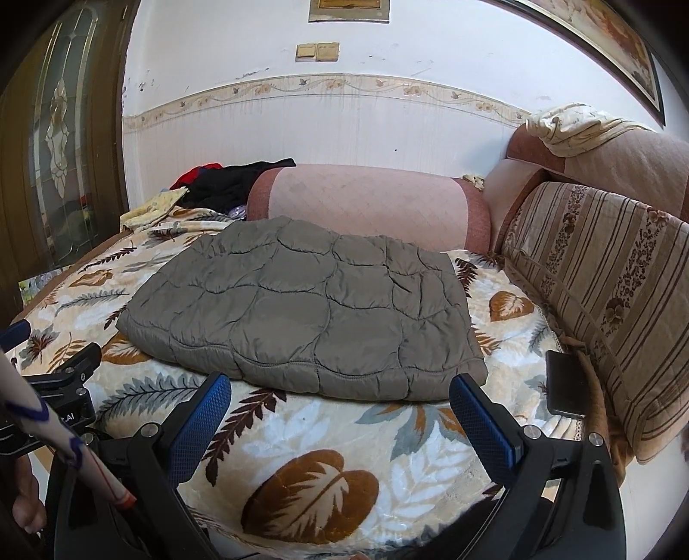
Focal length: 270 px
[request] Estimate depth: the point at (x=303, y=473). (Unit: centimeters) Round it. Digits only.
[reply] 23
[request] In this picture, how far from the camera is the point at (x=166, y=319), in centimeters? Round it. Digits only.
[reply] 30
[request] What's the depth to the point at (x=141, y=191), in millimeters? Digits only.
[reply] 1074
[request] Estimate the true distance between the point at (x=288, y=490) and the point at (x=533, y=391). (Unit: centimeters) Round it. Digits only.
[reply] 36
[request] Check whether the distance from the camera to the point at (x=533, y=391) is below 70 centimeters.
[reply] Yes
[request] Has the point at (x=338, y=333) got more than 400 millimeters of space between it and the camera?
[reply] No
